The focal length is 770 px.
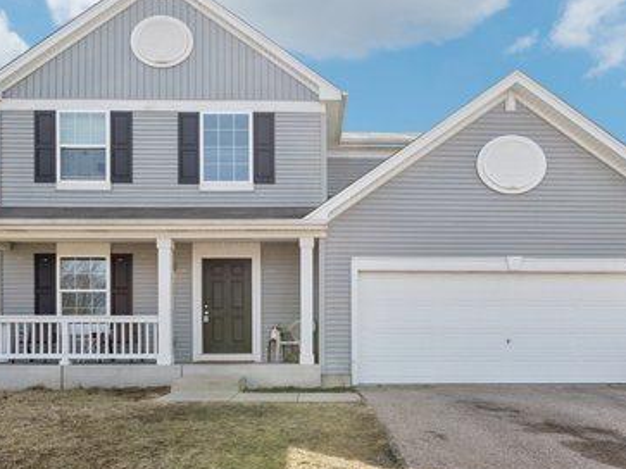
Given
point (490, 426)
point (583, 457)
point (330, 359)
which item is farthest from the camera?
point (330, 359)

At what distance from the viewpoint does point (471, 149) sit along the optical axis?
14081mm

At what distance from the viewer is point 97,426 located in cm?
976

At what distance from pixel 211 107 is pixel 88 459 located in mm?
8736

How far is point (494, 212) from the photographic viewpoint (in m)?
14.1

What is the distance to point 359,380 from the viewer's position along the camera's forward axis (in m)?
13.9

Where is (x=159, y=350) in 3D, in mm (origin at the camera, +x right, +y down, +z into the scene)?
(-2739, 2068, 13917)

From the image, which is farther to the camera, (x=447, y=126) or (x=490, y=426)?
(x=447, y=126)

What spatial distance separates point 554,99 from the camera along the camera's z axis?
13818 mm

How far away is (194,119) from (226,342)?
444 cm

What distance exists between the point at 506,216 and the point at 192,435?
297 inches

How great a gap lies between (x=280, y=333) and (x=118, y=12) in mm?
7147

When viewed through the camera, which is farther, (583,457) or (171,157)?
(171,157)

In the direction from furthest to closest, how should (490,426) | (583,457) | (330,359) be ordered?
(330,359)
(490,426)
(583,457)

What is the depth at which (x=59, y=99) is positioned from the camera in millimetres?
15232

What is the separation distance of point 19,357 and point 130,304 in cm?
222

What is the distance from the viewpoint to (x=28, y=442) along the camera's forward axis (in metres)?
8.95

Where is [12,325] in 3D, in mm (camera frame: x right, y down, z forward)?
(-5871, 1760, 15255)

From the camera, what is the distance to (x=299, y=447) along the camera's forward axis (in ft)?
27.6

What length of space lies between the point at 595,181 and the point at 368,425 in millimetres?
7169

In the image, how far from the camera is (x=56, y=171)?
1520 cm

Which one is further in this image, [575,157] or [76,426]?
[575,157]

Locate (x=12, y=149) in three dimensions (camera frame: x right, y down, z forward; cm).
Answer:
(-592, -169, 1521)
